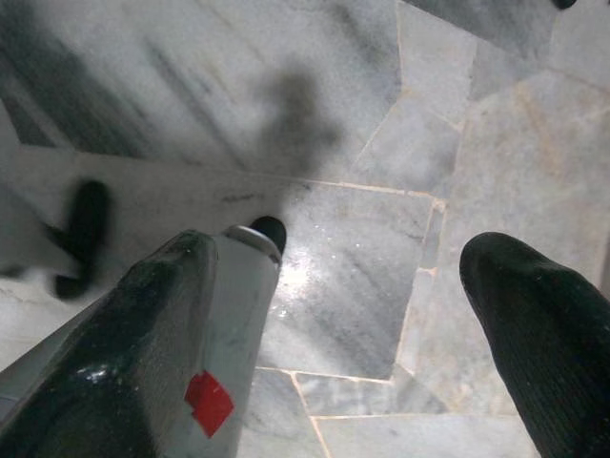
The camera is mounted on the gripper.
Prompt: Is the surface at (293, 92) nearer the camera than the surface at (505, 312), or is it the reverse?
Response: The surface at (505, 312) sits closer.

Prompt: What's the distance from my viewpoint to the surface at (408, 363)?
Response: About 663mm from the camera.

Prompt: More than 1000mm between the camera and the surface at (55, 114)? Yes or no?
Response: No

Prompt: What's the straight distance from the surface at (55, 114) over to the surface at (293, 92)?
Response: It's about 383mm.

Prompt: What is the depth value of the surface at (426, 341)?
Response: About 661mm.

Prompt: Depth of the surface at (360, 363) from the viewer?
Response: Somewhere near 658mm.

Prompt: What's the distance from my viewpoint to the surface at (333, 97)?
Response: Roughly 628mm.

